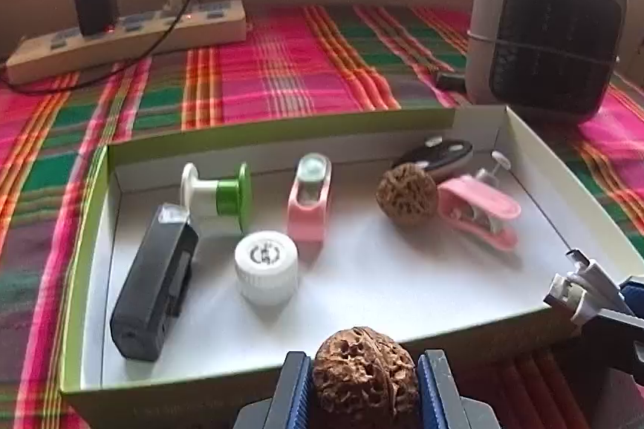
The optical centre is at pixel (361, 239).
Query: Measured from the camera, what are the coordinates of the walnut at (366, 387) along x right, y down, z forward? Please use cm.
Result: (0.1, 3.3, 10.5)
